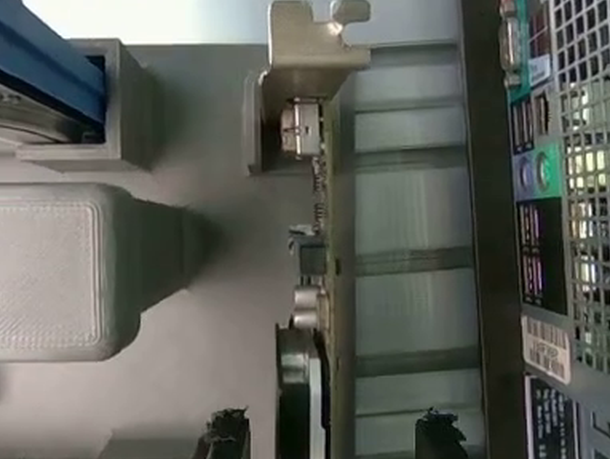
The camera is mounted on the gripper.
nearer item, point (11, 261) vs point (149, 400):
point (11, 261)
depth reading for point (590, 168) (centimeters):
17.6
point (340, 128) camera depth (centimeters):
24.3
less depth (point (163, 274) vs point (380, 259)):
point (163, 274)
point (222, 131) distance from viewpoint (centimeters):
23.8
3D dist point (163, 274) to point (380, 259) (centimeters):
9.8
